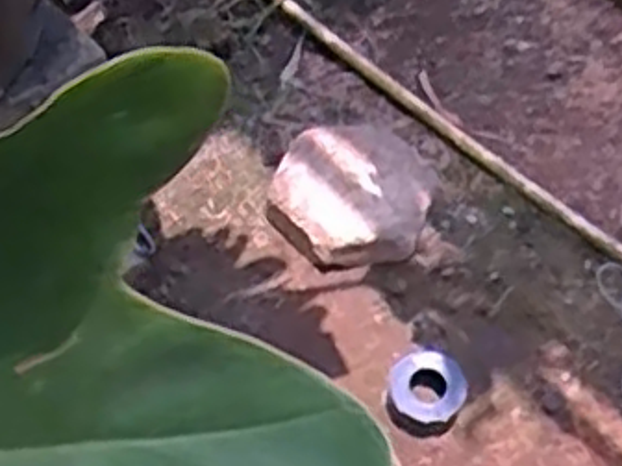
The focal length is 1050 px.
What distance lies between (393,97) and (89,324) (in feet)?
4.44

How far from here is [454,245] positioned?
1.37 metres

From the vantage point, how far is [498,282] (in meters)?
1.33

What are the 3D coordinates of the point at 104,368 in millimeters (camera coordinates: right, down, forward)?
(-37, 24, 189)

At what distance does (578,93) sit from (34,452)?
1.43 m

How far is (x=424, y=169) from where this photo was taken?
138.1 cm

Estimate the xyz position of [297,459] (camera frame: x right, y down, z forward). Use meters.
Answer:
(-0.002, 0.041, 0.190)

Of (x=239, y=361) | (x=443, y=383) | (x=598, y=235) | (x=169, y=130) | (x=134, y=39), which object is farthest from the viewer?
(x=134, y=39)

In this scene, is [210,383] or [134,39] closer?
[210,383]

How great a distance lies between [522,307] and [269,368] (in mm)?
1160

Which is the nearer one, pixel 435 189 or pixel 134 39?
pixel 435 189

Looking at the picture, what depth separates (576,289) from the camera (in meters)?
1.33

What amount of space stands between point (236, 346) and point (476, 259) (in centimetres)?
118.9

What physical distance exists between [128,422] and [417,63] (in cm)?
143.3

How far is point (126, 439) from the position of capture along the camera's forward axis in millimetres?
194

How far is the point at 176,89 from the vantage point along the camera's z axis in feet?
0.51

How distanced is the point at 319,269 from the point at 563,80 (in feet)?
1.70

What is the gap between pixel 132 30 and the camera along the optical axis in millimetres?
1537

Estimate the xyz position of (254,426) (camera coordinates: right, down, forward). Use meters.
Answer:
(-0.010, 0.035, 0.192)

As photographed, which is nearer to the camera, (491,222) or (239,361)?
(239,361)

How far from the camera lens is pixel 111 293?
0.18 metres

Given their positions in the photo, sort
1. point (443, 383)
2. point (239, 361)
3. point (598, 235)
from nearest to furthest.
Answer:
point (239, 361) < point (443, 383) < point (598, 235)

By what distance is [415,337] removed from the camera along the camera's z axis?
1.27 metres
